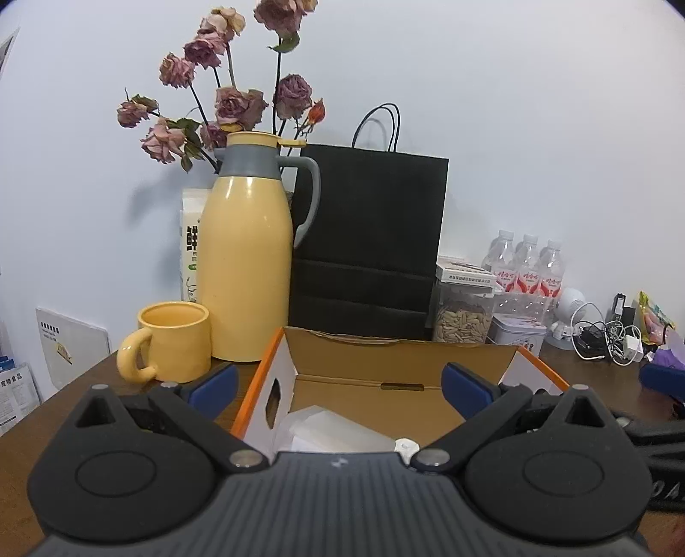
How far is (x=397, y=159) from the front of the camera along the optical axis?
0.492m

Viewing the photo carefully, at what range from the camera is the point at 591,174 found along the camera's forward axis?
0.550 metres

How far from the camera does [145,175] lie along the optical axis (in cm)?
63.2

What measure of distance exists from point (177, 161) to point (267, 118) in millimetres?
287

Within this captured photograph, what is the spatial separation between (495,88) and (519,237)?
33.4 centimetres

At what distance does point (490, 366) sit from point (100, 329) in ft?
3.176

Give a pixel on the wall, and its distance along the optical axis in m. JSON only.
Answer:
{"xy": [514, 107], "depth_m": 0.538}

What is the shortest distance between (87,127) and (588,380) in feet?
4.380

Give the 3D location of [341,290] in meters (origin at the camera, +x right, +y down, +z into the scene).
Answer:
(0.001, 0.007, 0.543)

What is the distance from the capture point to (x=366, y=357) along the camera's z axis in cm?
39.2

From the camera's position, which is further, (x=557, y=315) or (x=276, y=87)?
(x=557, y=315)

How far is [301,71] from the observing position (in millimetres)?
557

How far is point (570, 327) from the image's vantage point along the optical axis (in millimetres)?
585

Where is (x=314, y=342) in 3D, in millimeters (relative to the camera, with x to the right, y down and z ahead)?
(-32, 69, 386)

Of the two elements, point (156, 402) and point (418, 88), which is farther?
point (418, 88)

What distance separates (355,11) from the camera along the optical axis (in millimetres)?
509

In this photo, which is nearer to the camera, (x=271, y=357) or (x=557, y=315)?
(x=271, y=357)

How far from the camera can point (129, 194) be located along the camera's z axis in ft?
2.118
